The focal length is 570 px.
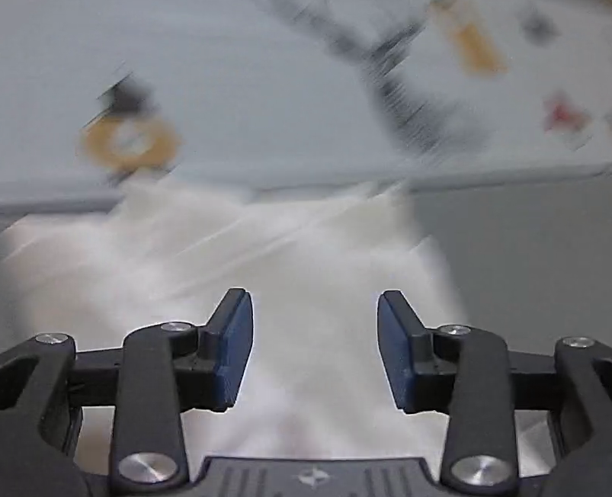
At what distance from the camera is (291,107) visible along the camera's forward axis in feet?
1.339

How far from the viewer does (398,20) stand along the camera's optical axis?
528 millimetres

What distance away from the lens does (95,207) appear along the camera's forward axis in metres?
0.305

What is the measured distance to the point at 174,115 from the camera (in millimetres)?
359

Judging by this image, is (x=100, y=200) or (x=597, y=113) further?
(x=597, y=113)

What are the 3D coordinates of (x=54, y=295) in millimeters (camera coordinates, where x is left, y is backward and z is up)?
(126, -267, -27)

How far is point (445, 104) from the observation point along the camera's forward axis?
49.1 cm

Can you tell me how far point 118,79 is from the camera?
1.160 ft

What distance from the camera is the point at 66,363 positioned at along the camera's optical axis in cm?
9.1

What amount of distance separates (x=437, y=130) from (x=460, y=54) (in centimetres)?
13.5

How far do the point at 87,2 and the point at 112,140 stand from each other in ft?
0.425

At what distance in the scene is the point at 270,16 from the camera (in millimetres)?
448

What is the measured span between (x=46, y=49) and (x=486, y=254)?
35.3 cm

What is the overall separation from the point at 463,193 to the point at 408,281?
0.145 metres

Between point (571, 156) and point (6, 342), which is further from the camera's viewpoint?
point (571, 156)

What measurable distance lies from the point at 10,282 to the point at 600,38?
2.817 ft

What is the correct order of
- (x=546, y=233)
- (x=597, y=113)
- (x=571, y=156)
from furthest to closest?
(x=597, y=113), (x=571, y=156), (x=546, y=233)

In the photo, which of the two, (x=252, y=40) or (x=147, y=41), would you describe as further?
(x=252, y=40)

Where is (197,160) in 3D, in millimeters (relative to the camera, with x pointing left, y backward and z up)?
(69, -350, 54)

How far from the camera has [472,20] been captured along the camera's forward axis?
59.7 centimetres

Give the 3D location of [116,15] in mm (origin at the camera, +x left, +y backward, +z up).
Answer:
(142, -378, 168)

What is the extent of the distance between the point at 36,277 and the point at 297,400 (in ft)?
0.474

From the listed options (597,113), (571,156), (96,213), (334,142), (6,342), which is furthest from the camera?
(597,113)
